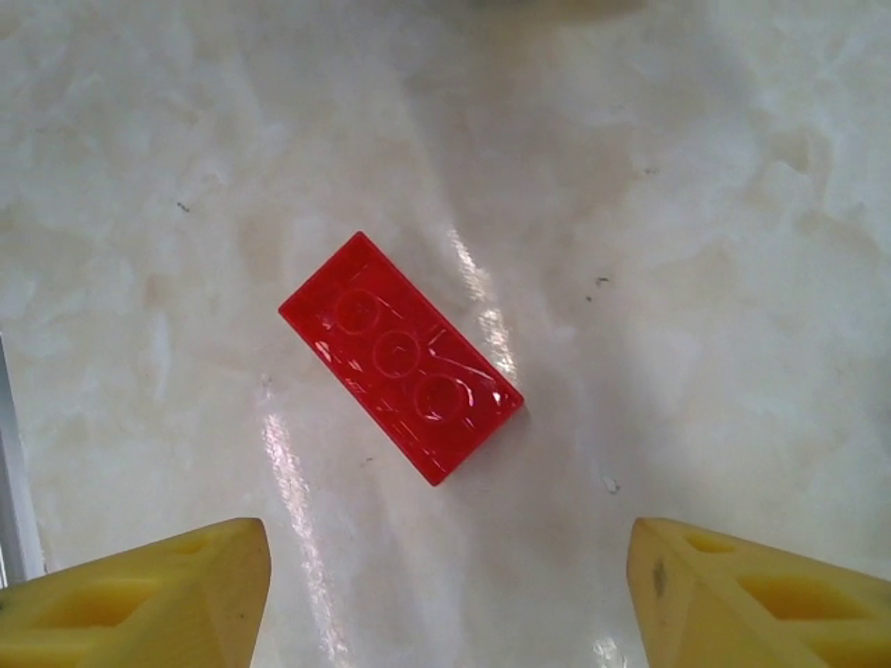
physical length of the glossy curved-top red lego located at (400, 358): 6.3 centimeters
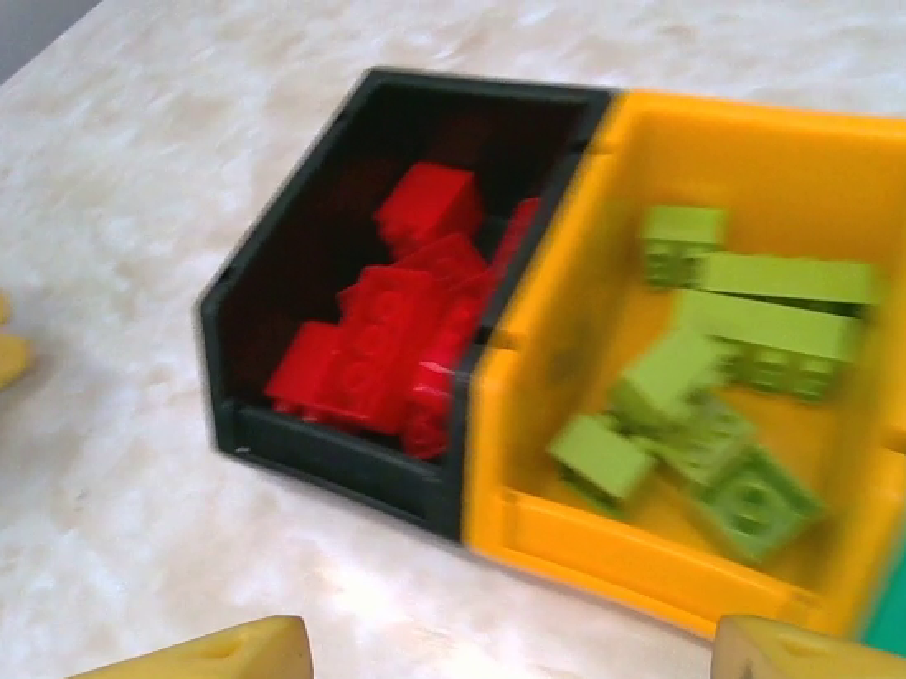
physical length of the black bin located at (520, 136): 17.9 centimeters
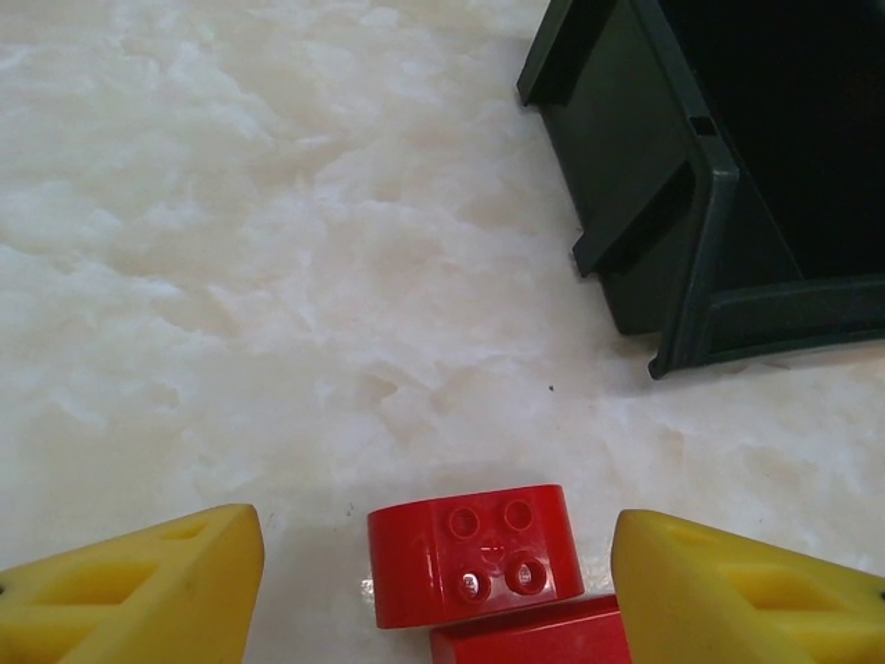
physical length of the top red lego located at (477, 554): 5.9 centimeters
